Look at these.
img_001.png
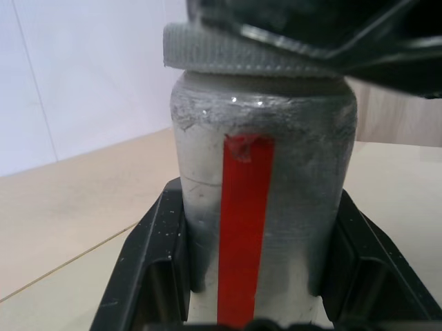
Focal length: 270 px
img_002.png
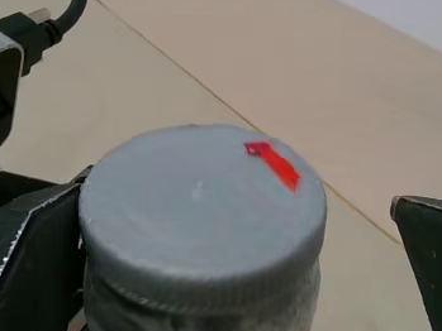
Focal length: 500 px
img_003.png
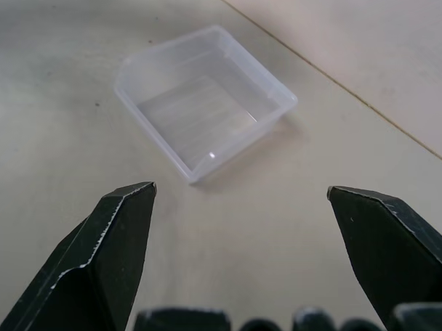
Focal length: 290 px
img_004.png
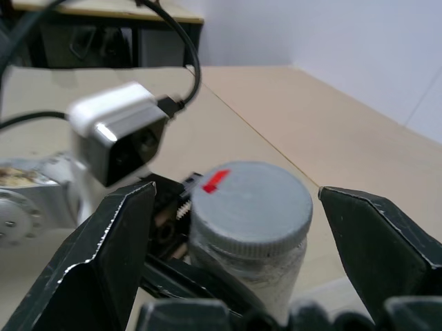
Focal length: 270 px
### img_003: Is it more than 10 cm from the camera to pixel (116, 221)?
no

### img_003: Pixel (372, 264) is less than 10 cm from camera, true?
yes

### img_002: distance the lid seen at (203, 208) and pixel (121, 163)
approx. 2.1 cm

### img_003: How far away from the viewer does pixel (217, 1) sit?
approx. 34.4 cm

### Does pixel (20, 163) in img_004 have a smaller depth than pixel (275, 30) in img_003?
yes

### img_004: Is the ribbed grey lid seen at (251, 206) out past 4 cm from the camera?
yes

